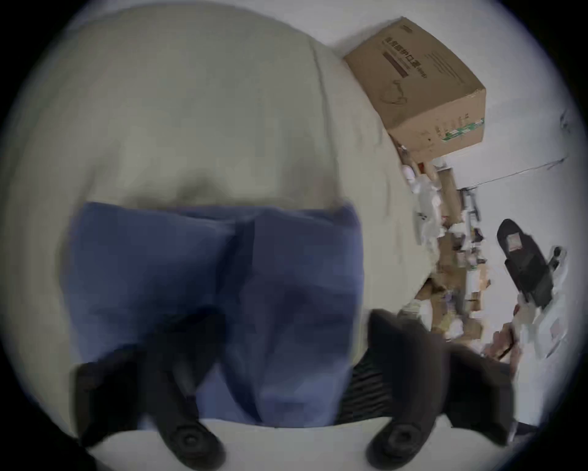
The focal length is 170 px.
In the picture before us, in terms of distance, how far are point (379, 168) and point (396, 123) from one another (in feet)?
1.251

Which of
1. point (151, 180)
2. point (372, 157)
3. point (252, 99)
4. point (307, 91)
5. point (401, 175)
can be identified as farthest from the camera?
point (401, 175)

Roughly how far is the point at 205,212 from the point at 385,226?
0.314 metres

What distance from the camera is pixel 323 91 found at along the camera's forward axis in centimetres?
27.3

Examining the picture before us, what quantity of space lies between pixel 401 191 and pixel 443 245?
107.5 cm

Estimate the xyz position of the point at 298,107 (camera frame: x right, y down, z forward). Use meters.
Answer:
(0.006, -0.189, 0.211)

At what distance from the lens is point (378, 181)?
1.084 feet

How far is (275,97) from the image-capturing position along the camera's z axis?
0.613ft

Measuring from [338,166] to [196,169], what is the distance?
0.640 ft

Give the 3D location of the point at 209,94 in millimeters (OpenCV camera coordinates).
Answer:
(-91, -151, 131)

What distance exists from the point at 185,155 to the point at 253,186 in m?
0.066

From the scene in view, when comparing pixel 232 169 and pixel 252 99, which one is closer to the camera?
pixel 232 169

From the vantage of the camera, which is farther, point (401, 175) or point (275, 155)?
point (401, 175)

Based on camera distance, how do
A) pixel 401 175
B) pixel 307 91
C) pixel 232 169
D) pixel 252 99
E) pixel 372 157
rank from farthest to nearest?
1. pixel 401 175
2. pixel 372 157
3. pixel 307 91
4. pixel 252 99
5. pixel 232 169

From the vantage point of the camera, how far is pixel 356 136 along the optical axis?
304mm

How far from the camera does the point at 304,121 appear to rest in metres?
0.212

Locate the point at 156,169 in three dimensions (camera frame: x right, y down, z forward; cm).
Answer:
(-10.5, -5.1, 9.9)

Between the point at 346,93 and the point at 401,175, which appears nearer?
the point at 346,93

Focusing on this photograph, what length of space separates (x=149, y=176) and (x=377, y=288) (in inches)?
13.24

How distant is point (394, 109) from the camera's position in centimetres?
49.3

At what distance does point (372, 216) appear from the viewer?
0.928ft

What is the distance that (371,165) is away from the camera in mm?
320

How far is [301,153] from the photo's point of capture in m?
0.196
